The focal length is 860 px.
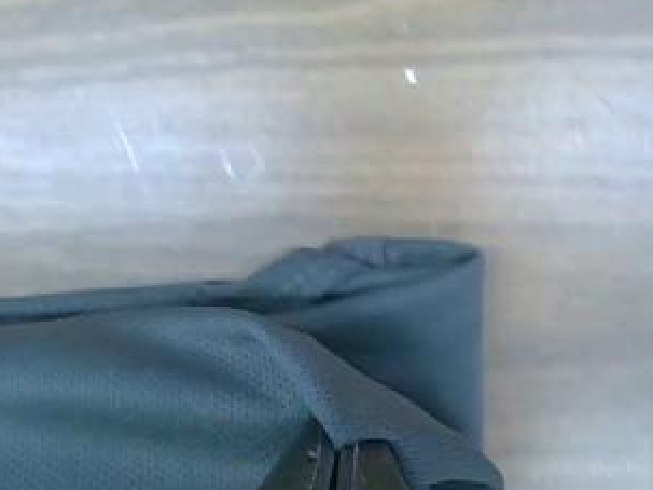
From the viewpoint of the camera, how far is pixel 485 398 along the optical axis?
0.657 ft

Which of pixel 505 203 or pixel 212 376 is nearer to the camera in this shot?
pixel 212 376

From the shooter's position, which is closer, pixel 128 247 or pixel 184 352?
pixel 184 352

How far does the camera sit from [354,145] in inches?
7.85

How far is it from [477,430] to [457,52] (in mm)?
87

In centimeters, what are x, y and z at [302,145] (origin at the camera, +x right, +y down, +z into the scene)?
(-0.5, -2.2, 20.1)

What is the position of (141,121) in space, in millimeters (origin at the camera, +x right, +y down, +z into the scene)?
(-43, -28, 204)

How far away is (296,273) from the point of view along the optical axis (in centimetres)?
19.8

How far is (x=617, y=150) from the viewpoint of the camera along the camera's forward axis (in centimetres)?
19.3

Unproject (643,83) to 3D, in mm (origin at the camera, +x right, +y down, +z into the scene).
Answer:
(71, -36, 192)

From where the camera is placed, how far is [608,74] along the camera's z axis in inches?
7.57

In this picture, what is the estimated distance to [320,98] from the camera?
7.85 inches

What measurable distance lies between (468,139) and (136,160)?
0.254 ft

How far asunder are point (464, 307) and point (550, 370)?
0.027m

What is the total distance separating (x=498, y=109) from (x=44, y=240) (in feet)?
0.366

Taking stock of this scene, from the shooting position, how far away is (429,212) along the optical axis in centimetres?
19.9

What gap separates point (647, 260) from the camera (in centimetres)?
19.4

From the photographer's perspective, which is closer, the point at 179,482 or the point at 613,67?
the point at 179,482

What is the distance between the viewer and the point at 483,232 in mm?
198

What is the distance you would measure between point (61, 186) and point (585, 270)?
0.410ft

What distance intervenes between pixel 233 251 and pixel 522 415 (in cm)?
7.9
